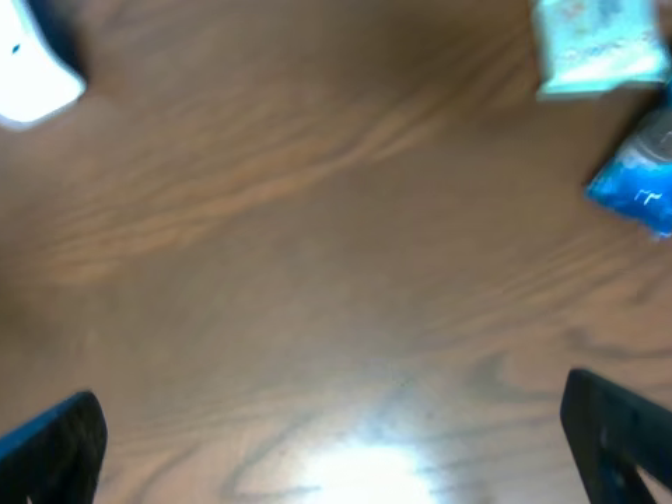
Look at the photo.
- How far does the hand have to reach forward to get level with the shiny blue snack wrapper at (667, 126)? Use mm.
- ~252 mm
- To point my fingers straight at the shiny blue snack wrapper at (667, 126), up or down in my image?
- up
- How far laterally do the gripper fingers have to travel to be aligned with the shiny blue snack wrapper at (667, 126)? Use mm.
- 241 mm to the right
